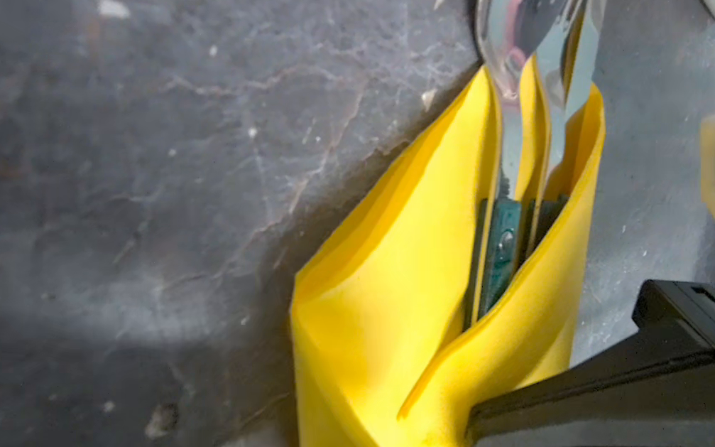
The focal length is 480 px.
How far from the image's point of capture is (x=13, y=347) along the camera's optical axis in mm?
77

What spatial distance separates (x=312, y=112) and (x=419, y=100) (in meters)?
0.036

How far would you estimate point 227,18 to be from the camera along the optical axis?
90 mm

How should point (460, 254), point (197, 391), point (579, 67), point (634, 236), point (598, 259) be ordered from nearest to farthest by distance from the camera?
1. point (197, 391)
2. point (460, 254)
3. point (579, 67)
4. point (598, 259)
5. point (634, 236)

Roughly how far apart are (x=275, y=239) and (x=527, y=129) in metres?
0.093

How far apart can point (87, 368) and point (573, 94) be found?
171mm

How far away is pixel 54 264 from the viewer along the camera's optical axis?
0.257 ft

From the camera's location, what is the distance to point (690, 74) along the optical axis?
29.3 centimetres

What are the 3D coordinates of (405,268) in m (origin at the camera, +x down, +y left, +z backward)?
(0.011, -0.014, -0.127)

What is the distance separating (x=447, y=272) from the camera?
0.141m

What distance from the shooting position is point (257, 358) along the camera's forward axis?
10.6 centimetres

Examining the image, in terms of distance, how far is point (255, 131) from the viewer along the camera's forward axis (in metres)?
0.097

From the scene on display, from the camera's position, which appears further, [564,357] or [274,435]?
[564,357]

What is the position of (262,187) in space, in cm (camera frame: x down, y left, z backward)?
(-0.7, 1.9, -10.0)

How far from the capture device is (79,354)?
83 mm

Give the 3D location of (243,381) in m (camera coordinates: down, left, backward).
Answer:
(0.032, 0.024, -0.105)

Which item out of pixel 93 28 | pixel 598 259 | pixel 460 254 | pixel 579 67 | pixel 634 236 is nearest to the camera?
pixel 93 28

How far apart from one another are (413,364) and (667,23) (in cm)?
23.2

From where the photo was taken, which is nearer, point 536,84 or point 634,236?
point 536,84

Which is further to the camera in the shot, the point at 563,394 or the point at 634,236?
the point at 634,236

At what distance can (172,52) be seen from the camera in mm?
84

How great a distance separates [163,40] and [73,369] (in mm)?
53

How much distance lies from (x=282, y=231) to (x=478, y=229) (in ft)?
0.226
